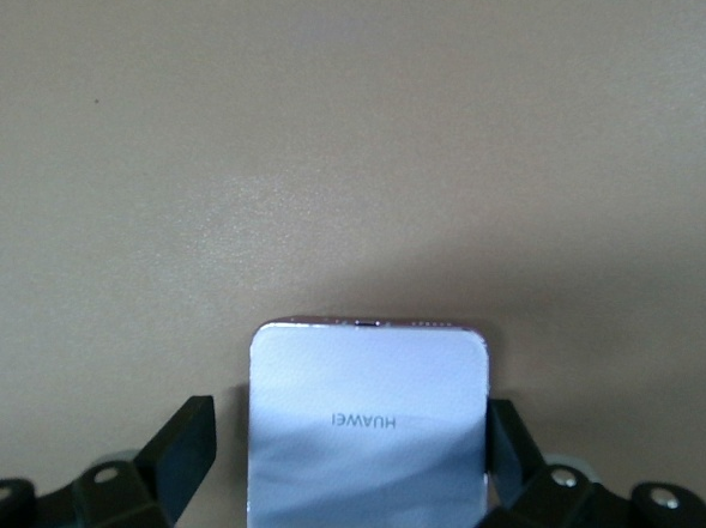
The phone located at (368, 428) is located 2.4 cm from the end effector's fingertips.
